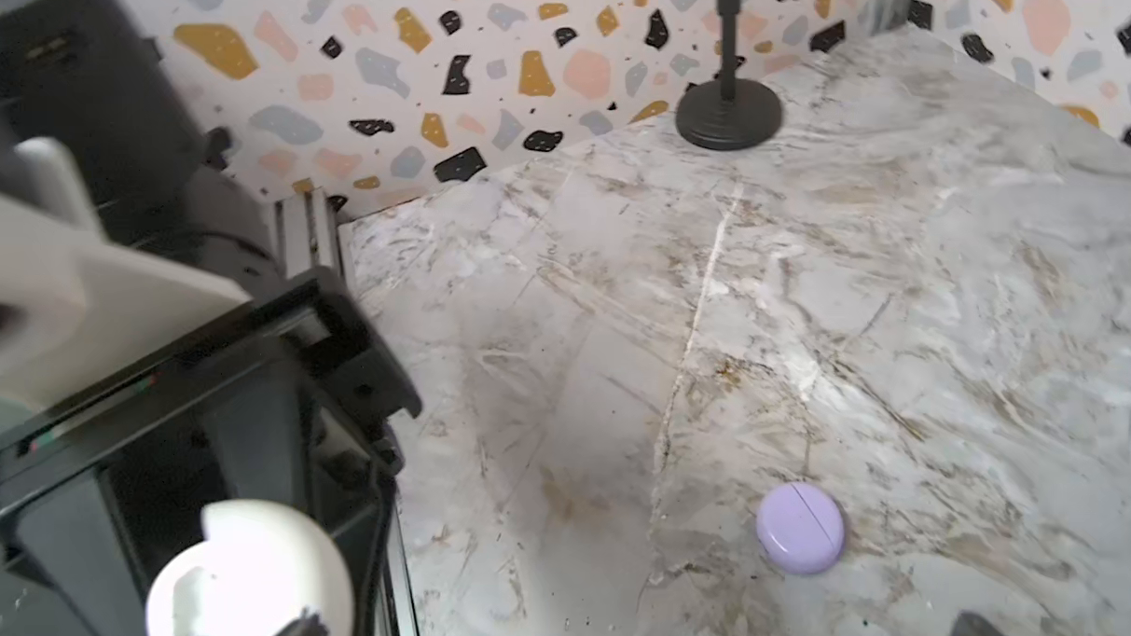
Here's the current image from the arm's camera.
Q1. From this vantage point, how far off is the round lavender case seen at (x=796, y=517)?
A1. 366 millimeters

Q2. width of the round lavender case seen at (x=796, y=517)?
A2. 49 millimeters

